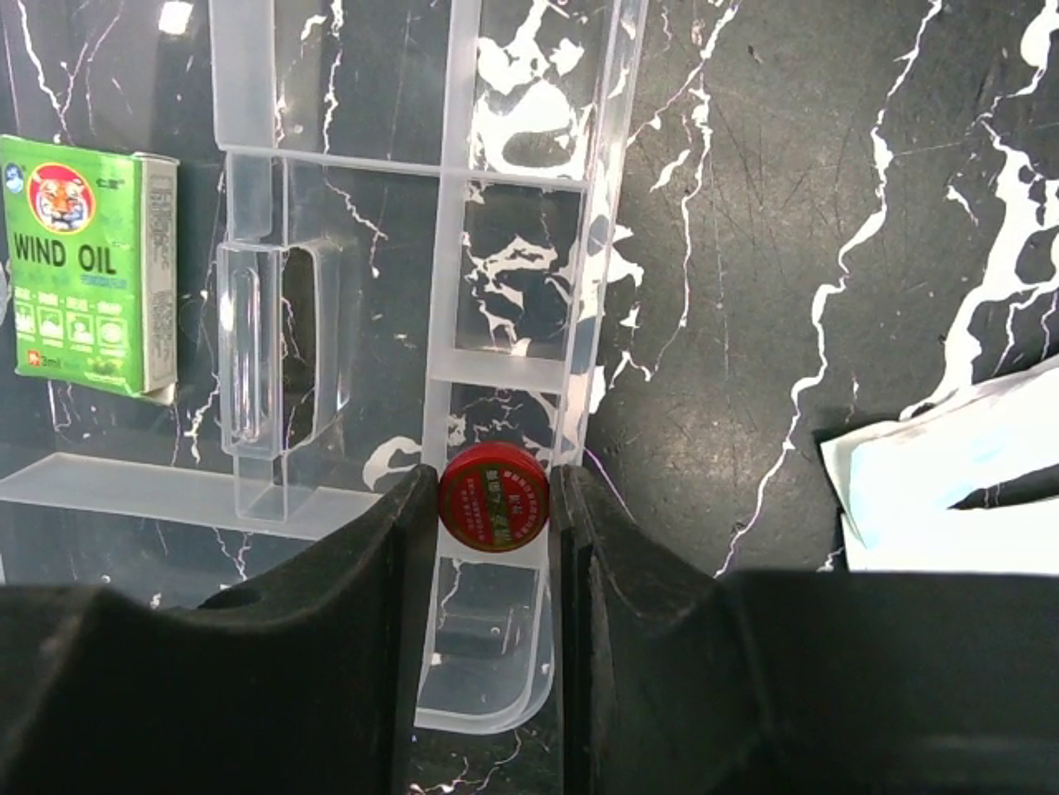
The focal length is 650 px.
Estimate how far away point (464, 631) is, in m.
0.20
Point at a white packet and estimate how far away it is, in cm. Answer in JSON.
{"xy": [952, 472], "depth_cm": 16.5}
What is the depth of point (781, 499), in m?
0.18
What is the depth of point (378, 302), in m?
0.17
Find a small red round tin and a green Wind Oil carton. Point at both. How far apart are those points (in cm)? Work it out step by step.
Small red round tin: at (493, 494), depth ≈ 14.0 cm
Green Wind Oil carton: at (88, 267), depth ≈ 14.9 cm
Offset in the image plane ≈ 10.8 cm
Depth offset = 14.9 − 14.0 = 0.9 cm
Straight-line distance = √(offset in the image plane² + depth offset²) = √(10.8² + 0.9²) = 10.8 cm
